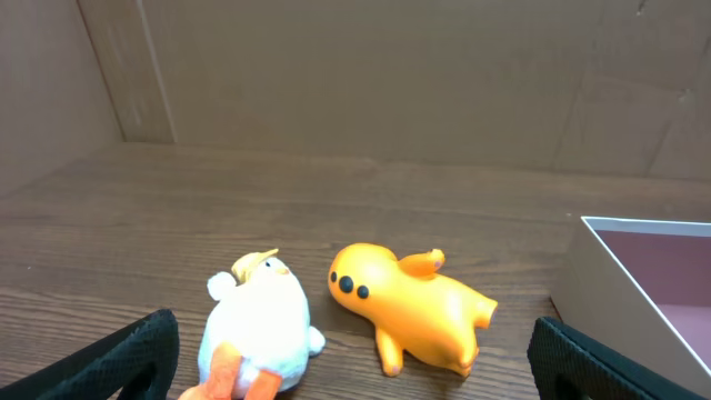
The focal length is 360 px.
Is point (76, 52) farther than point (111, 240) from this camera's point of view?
Yes

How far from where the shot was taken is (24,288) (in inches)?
13.64

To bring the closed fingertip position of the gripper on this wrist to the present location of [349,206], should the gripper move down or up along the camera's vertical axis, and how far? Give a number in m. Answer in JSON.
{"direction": "up", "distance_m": 0.027}

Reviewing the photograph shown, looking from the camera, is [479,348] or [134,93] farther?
[134,93]

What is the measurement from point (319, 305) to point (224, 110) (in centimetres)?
43.1

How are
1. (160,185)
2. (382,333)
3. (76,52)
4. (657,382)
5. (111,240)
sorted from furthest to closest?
(76,52)
(160,185)
(111,240)
(382,333)
(657,382)

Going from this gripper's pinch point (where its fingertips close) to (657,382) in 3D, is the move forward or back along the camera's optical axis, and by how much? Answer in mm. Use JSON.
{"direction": "back", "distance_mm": 34}

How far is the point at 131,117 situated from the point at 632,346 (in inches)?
30.48

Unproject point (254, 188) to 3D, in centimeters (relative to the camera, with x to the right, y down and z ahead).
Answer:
(-15.0, -1.9, 52.9)

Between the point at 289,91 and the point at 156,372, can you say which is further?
the point at 289,91

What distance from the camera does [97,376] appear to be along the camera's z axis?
0.066 m

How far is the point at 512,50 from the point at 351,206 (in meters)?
0.320

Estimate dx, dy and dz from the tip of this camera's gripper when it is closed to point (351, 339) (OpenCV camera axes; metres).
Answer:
(-0.004, 0.082, 0.206)

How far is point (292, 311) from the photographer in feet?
0.842

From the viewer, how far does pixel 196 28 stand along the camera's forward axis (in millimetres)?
559

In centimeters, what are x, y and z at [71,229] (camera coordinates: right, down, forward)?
(-34.6, 3.4, 43.2)

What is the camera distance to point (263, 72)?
0.579 m

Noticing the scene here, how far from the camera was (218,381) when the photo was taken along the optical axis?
0.694 ft

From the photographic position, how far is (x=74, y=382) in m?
0.061

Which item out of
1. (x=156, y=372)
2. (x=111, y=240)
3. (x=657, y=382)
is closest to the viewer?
(x=657, y=382)

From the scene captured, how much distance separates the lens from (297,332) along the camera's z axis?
0.246 metres

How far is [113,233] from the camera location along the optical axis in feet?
1.398

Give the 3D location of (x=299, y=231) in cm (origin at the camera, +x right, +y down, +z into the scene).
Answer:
(-7.0, 3.7, 43.5)

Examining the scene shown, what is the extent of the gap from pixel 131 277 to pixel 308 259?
0.584 ft

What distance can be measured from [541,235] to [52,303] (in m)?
0.518

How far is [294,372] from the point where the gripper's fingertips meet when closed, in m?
0.169

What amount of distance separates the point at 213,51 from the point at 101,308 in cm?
41.9
